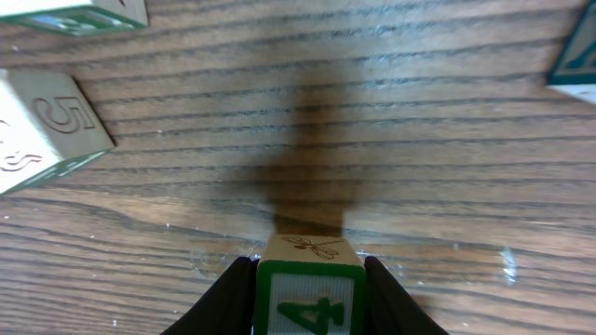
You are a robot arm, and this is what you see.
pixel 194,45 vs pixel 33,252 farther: Pixel 33,252
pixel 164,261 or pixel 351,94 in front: Pixel 351,94
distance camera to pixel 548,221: 11.4 cm
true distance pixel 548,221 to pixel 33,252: 21.5 cm
